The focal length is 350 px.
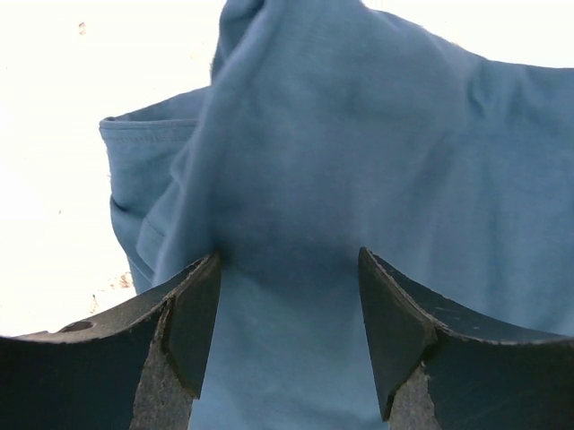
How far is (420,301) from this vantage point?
0.090 m

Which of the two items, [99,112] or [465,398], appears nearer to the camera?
[465,398]

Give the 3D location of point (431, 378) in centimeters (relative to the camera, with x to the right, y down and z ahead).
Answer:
(2.9, 3.3, 7.2)

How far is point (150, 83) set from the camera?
19.3 cm

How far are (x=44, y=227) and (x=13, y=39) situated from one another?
0.105 m

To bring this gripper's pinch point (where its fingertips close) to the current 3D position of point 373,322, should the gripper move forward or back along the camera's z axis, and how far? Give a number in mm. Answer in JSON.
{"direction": "back", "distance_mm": 28}

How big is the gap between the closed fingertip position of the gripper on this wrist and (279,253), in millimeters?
5

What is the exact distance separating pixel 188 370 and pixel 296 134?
9.5 centimetres

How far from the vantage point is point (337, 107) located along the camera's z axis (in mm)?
147

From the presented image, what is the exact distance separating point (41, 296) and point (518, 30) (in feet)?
1.009

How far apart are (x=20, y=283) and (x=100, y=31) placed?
14.5cm

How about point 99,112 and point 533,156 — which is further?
point 99,112

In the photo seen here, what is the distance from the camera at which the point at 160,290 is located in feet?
0.329

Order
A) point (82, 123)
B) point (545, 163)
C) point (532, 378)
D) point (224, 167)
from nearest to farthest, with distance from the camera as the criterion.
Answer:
point (532, 378) < point (224, 167) < point (545, 163) < point (82, 123)

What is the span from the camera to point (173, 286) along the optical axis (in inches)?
4.06

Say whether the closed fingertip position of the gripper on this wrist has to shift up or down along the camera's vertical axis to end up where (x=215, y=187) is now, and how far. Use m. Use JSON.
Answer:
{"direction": "up", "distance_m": 0.030}

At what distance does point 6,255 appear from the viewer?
18.7 centimetres

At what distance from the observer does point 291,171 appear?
14.5 cm

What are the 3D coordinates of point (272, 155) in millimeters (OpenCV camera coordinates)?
(-8, -25, 144)

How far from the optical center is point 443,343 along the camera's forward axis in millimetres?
66

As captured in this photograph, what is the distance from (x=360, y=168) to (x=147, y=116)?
0.335 feet

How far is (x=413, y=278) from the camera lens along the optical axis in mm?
166

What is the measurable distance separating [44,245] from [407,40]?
0.208 m

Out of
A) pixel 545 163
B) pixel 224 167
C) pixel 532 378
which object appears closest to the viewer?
pixel 532 378

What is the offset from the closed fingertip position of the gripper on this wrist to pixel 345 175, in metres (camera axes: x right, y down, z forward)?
(0.024, -0.036, 0.000)

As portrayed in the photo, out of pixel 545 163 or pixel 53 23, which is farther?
pixel 53 23

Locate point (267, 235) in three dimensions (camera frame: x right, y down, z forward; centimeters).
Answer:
(-1.0, 0.8, 14.7)
